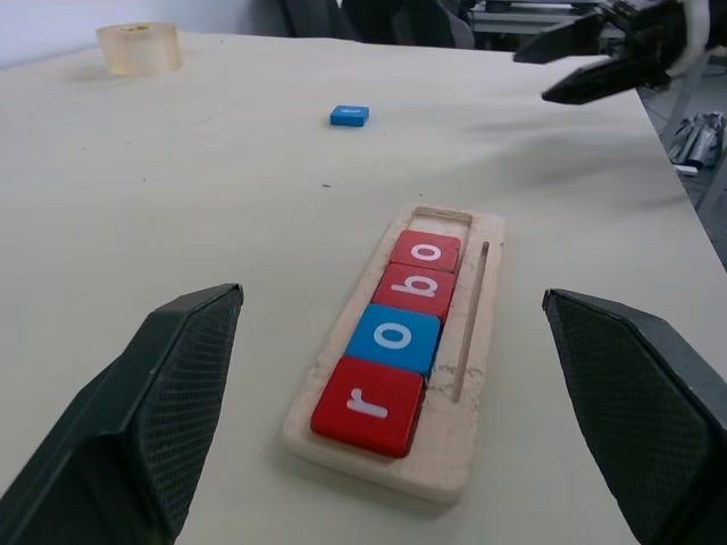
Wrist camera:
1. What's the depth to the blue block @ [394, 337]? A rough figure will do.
About 16 centimeters from the camera.
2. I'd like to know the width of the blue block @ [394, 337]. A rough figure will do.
Close to 3 centimeters.
